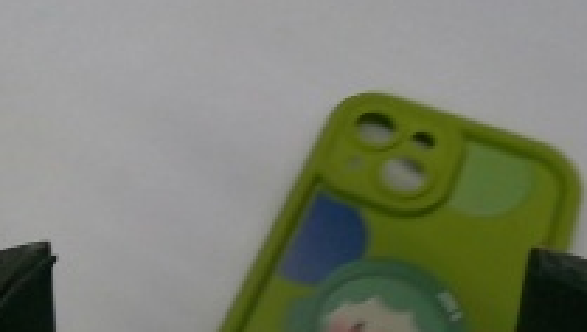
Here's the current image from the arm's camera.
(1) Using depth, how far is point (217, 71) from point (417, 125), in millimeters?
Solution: 73
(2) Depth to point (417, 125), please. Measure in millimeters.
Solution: 193
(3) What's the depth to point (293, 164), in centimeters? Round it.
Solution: 20
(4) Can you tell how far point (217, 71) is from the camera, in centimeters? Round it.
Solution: 22
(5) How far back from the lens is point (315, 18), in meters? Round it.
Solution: 0.24
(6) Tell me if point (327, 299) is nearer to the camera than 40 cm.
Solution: yes
